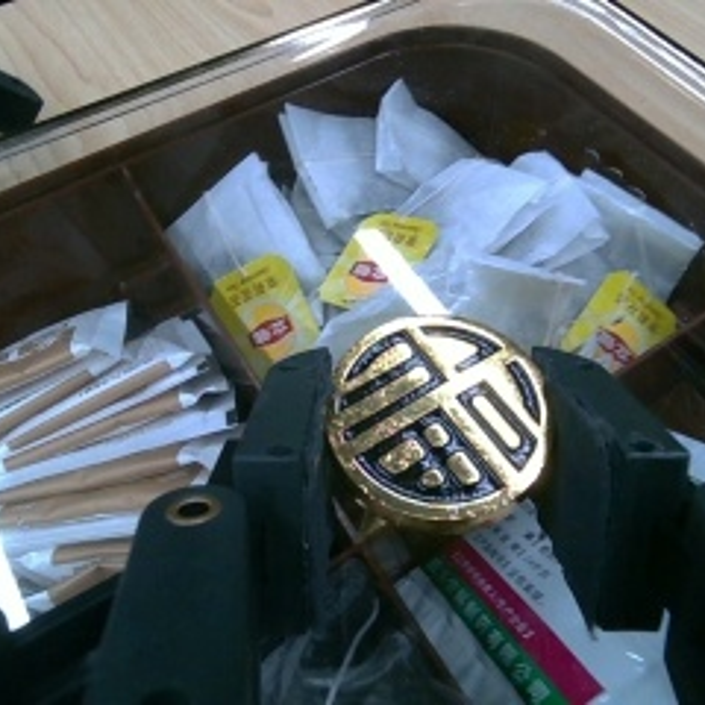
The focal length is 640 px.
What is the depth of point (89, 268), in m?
0.191
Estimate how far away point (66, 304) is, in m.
0.194
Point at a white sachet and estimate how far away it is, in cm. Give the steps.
Location: (650, 248)
Edge pixels: (608, 260), (646, 204)
Size in pixels = sqrt((646 - 608)^2 + (260 - 204)^2) = 68 px
Real size ≈ 1.8 cm
Depth = focal length * real size / size in pixels = 640 * 1.8 / 68 = 16.9 cm
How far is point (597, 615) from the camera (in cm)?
7.5
